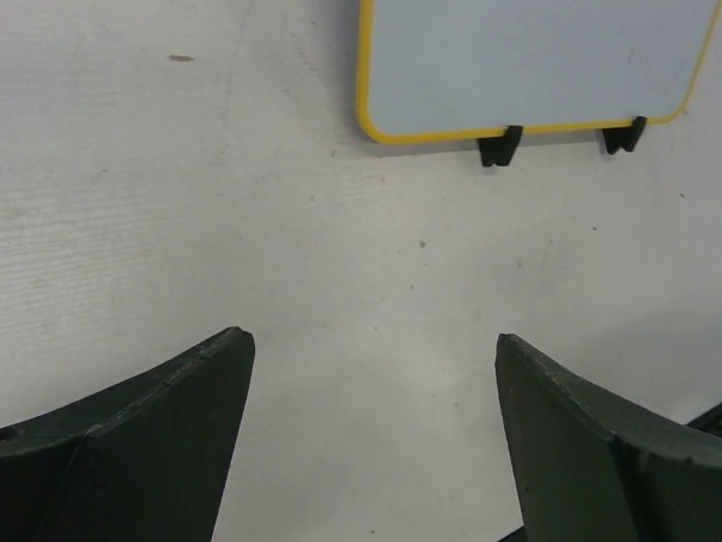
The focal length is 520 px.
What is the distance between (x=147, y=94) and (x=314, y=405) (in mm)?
196

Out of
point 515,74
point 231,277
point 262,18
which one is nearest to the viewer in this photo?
point 231,277

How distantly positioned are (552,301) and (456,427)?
0.450 feet

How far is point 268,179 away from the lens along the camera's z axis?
1.016ft

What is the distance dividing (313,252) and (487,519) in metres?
0.230

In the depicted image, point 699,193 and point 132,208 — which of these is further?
point 699,193

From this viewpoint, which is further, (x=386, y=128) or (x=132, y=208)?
(x=386, y=128)

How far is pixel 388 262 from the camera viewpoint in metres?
0.344

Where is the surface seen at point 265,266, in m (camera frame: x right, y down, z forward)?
(-0.055, -0.002, 0.304)

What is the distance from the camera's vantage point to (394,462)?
1.089 ft

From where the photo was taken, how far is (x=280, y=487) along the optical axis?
295 millimetres

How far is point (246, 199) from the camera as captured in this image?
302 millimetres

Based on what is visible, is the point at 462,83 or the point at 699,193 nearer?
the point at 462,83

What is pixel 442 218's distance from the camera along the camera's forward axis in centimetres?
37.0

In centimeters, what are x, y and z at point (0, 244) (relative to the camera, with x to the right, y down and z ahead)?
(-16.5, -1.2, 24.5)

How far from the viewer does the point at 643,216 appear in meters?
0.493

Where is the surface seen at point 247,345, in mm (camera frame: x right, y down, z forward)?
(-32, 21, 149)

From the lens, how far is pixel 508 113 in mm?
362

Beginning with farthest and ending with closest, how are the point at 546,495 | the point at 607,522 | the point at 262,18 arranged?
1. the point at 262,18
2. the point at 546,495
3. the point at 607,522

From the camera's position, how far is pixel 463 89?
1.099 ft

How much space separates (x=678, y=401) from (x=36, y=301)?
540 millimetres

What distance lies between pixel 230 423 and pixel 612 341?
16.19 inches

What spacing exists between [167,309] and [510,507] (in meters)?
0.282
